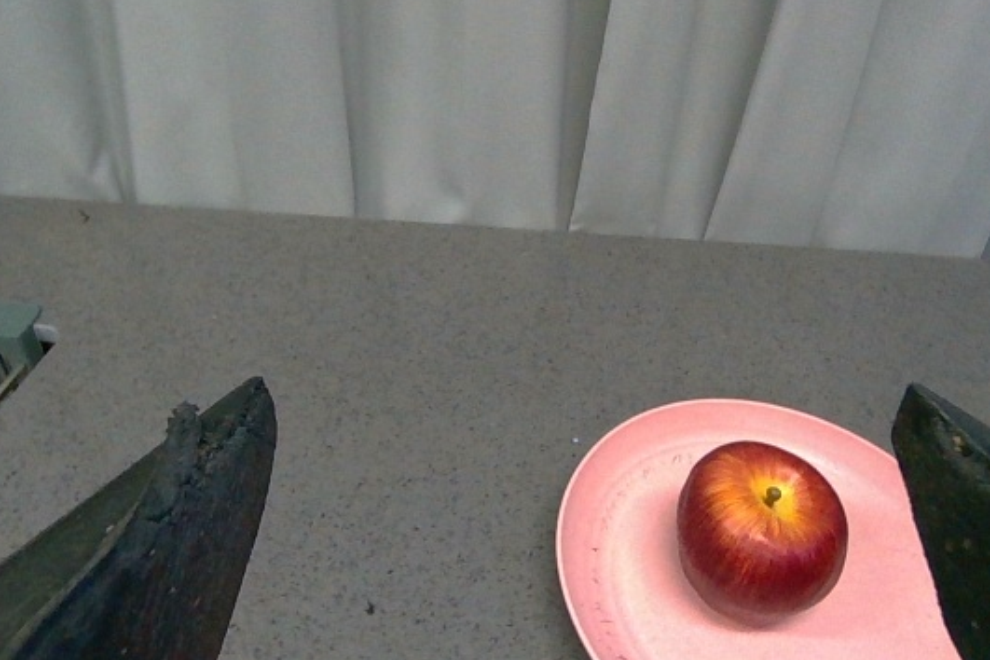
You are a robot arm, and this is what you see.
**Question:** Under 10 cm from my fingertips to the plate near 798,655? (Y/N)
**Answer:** N

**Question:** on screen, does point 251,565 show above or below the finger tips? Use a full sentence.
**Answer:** Point 251,565 appears below the finger tips in the photo.

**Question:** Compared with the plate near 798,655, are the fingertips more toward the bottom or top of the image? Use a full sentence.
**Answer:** The fingertips are closer to the top edge than the plate near 798,655.

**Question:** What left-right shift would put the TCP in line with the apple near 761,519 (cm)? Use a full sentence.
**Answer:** The horizontal offset in the image from the tool tip to the apple near 761,519 is 10.6 cm right.

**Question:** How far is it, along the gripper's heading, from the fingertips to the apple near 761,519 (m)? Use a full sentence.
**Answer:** Looking down the gripper's axis, the fingertips are behind the apple near 761,519 by 0.158 m.

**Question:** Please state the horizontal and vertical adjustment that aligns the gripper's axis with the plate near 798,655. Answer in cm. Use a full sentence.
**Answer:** To center the plate near 798,655 on the tool axis, the gripper moves 13.0 cm right and 27.2 cm down.

